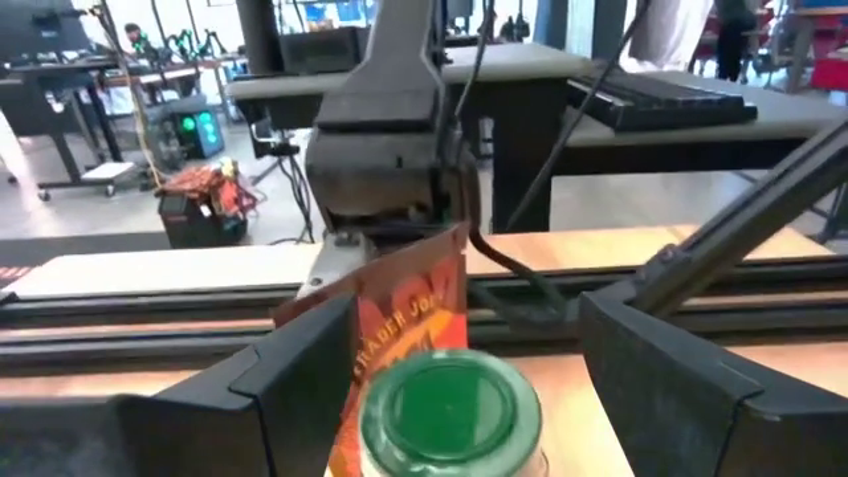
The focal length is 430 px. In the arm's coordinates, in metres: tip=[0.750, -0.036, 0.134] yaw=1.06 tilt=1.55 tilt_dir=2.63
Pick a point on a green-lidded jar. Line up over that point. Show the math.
Green-lidded jar: at (448, 407)
Where the gripper would land: (469, 356)
Gap right in the picture ~ -0.006 m
Gap up in the picture ~ -0.015 m
Picture right, in the arm's axes = (cos(yaw), sin(yaw)) = (cos(1.06), sin(1.06)) = (0.489, 0.872)
Picture up, in the arm's axes = (-sin(yaw), cos(yaw)) = (-0.872, 0.489)
Move = gap right * picture right + gap up * picture up = -0.006 * (0.489, 0.872) + (-0.015) * (-0.872, 0.489) = (0.010, -0.013) m
Target = tip + move = (0.750, -0.036) + (0.010, -0.013) = (0.760, -0.049) m
Length of the move = sqrt(0.010**2 + (-0.013)**2) = 0.016 m
Lined up before moving (within 0.02 m)? 0.016 < 0.02, so yes
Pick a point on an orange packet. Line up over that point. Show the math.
Orange packet: at (396, 318)
Where the gripper would land: (469, 356)
Gap right in the picture ~ -0.023 m
Gap up in the picture ~ 0.034 m
Picture right, in the arm's axes = (cos(yaw), sin(yaw)) = (cos(1.06), sin(1.06)) = (0.489, 0.872)
Picture up, in the arm's axes = (-sin(yaw), cos(yaw)) = (-0.872, 0.489)
Move = gap right * picture right + gap up * picture up = -0.023 * (0.489, 0.872) + 0.034 * (-0.872, 0.489) = (-0.041, -0.003) m
Target = tip + move = (0.750, -0.036) + (-0.041, -0.003) = (0.709, -0.039) m
Length of the move = sqrt((-0.041)**2 + (-0.003)**2) = 0.041 m
Lined up before moving (within 0.02 m)? 0.041 >= 0.02, so no
